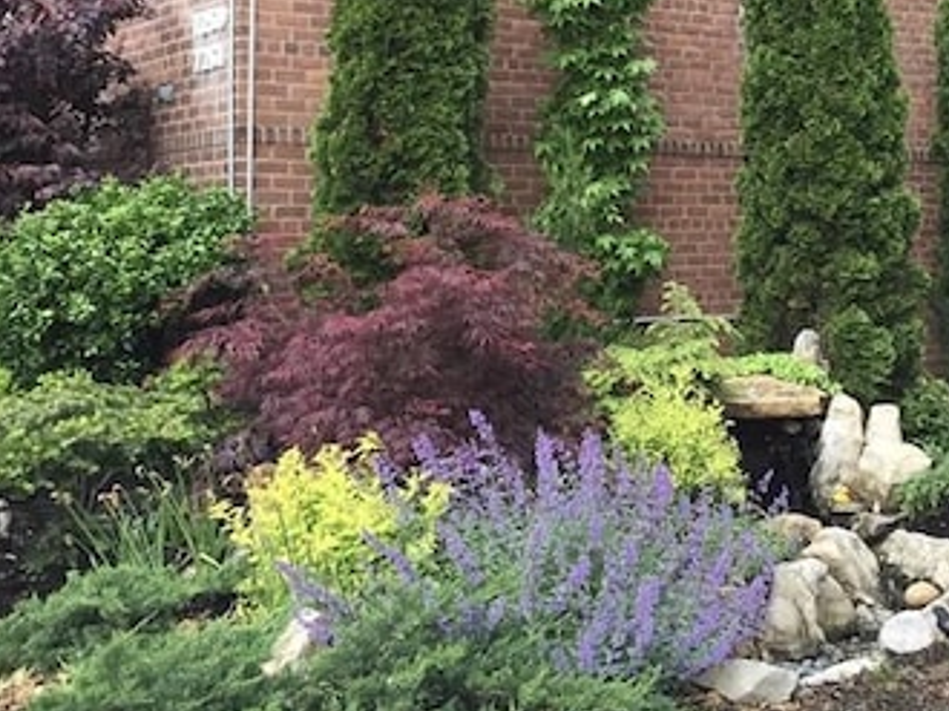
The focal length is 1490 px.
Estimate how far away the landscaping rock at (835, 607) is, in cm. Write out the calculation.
Edge pixels: (827, 572), (846, 639)
Physical size ≈ 25.5 cm
Apparent size = √((846 − 827)² + (639 − 572)²) = 70 px
Depth = focal length × physical size / apparent size = 1490 × 25.5 / 70 = 542.8 cm
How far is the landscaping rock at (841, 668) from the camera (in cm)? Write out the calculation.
Edge pixels: (798, 684), (885, 658)
Physical size ≈ 29.9 cm
Apparent size = √((885 − 798)² + (684 − 658)²) = 91 px
Depth = focal length × physical size / apparent size = 1490 × 29.9 / 91 = 489.6 cm
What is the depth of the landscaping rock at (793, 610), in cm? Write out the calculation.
Edge pixels: (783, 562), (796, 660)
Physical size ≈ 34.5 cm
Apparent size = √((796 − 783)² + (660 − 562)²) = 99 px
Depth = focal length × physical size / apparent size = 1490 × 34.5 / 99 = 519.2 cm
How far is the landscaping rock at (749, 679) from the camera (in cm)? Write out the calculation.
Edge pixels: (700, 679), (798, 685)
Physical size ≈ 30.3 cm
Apparent size = √((798 − 700)² + (685 − 679)²) = 98 px
Depth = focal length × physical size / apparent size = 1490 × 30.3 / 98 = 460.7 cm
